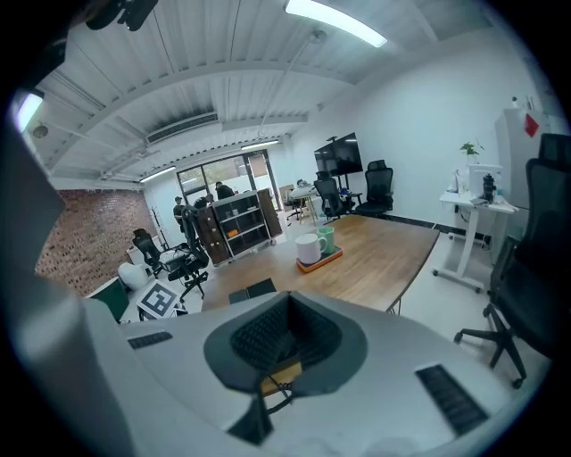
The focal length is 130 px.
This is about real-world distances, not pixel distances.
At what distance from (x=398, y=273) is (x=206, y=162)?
4726 millimetres

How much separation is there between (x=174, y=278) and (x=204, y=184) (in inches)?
131.04

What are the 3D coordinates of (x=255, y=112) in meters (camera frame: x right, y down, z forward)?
(-0.680, -2.404, 2.266)

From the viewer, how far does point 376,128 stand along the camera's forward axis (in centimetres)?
158.7

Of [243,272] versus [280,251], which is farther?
[280,251]

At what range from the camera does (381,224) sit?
602mm

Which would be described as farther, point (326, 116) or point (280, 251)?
point (326, 116)

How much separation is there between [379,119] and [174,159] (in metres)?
4.91

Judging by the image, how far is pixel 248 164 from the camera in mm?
3837

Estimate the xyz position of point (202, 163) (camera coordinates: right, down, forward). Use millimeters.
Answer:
(-2606, -1918, 3451)

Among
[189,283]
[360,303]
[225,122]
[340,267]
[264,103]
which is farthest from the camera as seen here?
[225,122]

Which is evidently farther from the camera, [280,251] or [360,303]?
[280,251]

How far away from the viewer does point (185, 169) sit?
3.34 m

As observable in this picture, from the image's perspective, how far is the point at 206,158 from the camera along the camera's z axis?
11.211 feet

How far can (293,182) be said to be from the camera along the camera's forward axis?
167.38 inches

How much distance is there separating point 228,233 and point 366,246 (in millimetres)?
1855

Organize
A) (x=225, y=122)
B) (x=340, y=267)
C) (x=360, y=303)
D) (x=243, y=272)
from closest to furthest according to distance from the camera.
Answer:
1. (x=360, y=303)
2. (x=340, y=267)
3. (x=243, y=272)
4. (x=225, y=122)

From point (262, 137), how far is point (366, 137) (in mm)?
3038

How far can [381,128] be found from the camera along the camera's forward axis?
1.51 metres

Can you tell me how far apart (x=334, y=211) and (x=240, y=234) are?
1537 mm

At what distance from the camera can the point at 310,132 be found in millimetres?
2987

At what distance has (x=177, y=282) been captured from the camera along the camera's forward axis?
1761 mm

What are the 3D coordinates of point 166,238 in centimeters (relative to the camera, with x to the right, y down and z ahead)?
(-383.0, 36.7, 337.8)
